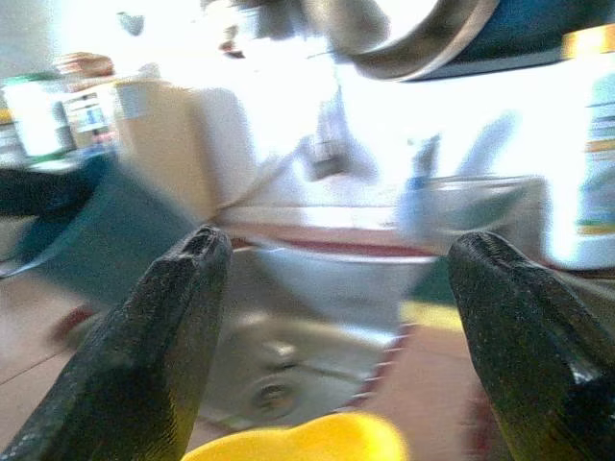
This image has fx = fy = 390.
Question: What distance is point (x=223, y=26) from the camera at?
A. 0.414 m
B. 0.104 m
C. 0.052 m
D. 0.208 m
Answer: A

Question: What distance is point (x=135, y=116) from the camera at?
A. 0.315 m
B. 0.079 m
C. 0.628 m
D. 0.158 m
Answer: C

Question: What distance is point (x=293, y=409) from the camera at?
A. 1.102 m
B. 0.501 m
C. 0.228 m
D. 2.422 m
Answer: B

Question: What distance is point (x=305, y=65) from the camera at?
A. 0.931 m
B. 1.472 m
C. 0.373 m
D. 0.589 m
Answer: D

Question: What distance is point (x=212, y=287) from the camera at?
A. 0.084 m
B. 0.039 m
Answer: A

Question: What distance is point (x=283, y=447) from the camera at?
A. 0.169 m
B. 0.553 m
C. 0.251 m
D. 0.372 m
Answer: A

